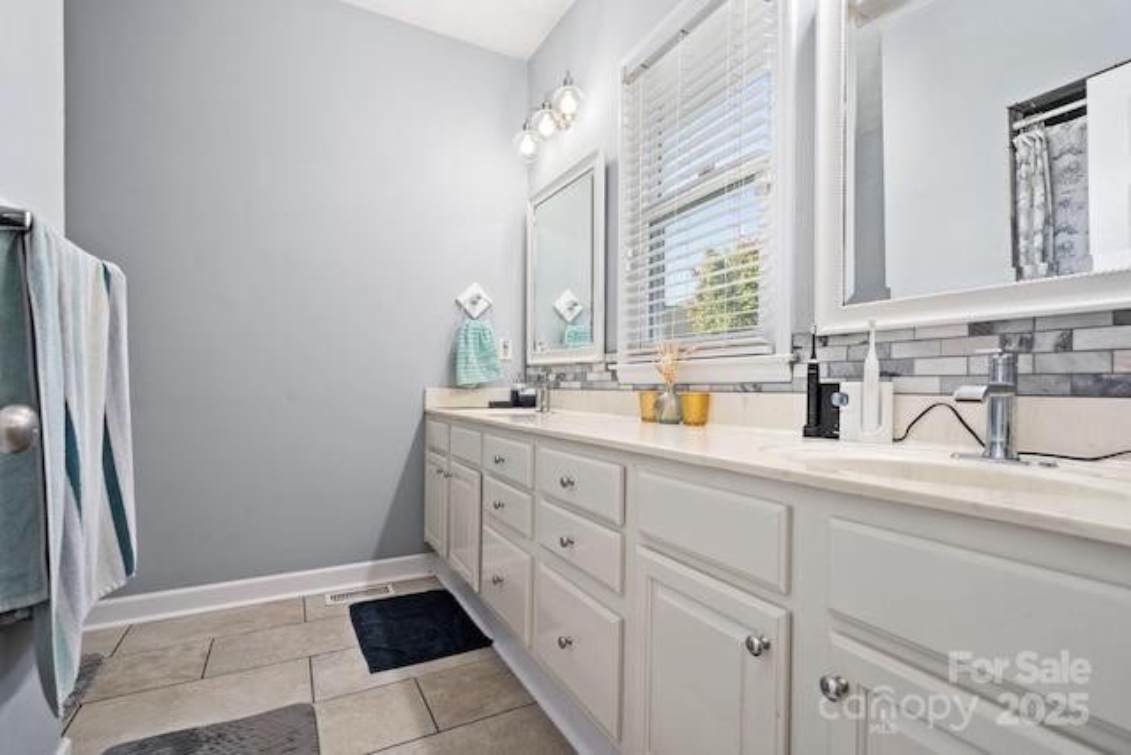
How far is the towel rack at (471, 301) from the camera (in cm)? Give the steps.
Opposite edges: (463, 290), (484, 314)
Physical size ≈ 16.9 cm
Size in the image = √((484 - 463)² + (314 - 290)²) = 32 px
Focal length ≈ 530 px
Depth = focal length · physical size / size in the image = 530 · 16.9 / 32 = 279.9 cm
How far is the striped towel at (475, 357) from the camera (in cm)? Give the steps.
Opposite edges: (476, 319), (476, 387)
Physical size ≈ 35.1 cm
Size in the image = 387 - 319 = 68 px
Depth = focal length · physical size / size in the image = 530 · 35.1 / 68 = 273.6 cm
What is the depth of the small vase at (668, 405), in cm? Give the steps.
Opposite edges: (668, 386), (668, 424)
Physical size ≈ 12.5 cm
Size in the image = 424 - 386 = 38 px
Depth = focal length · physical size / size in the image = 530 · 12.5 / 38 = 174.3 cm
